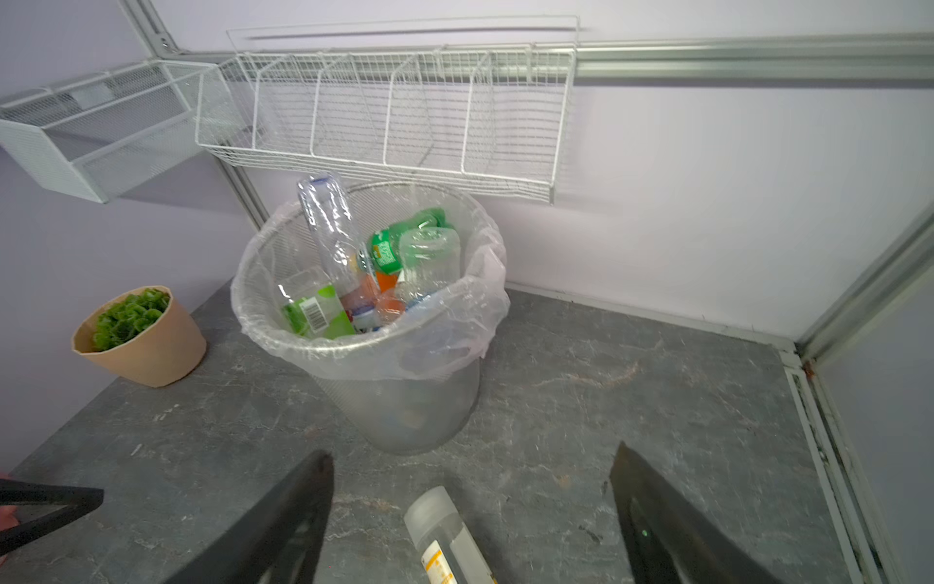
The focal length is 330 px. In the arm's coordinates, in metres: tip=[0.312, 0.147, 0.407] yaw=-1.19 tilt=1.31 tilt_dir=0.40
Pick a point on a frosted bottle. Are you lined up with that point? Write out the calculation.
Frosted bottle: pixel (444, 536)
Where the gripper would land if lowered straight down: below the picture
Offset right in the picture ≈ -0.053 m
Offset up in the picture ≈ 0.057 m
Picture right, in the arm's axes = (cos(yaw), sin(yaw)) = (cos(-1.19), sin(-1.19)) = (0.372, -0.928)
Picture up, in the arm's axes = (-sin(yaw), cos(yaw)) = (0.928, 0.372)
Move = offset right × picture right + offset up × picture up = -0.053 × (0.372, -0.928) + 0.057 × (0.928, 0.372) = (0.033, 0.070) m
Target = tip + move = (0.312, 0.147) + (0.033, 0.070) = (0.345, 0.217) m
Length of the move = √(0.033² + 0.070²) = 0.077 m
Lined up (within 0.02 m)? 0.077 ≥ 0.02, so no
